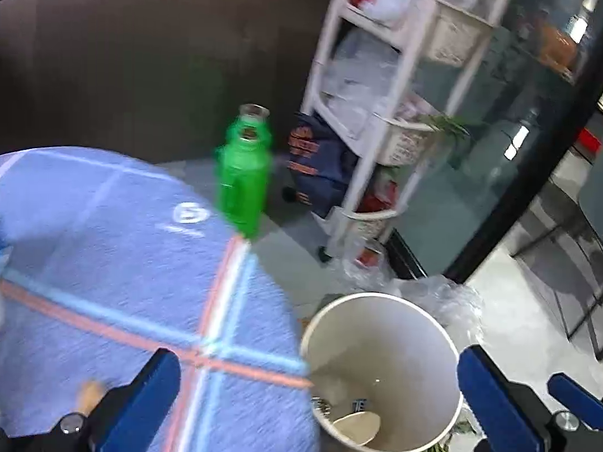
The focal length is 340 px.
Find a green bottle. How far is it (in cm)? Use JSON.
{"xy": [242, 177], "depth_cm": 84.6}
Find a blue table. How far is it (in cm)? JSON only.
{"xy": [107, 272], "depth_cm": 24.1}
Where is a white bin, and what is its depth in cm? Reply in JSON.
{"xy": [378, 371], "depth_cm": 50.9}
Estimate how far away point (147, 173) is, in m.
0.322
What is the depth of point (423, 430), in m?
0.372
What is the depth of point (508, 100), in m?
0.652
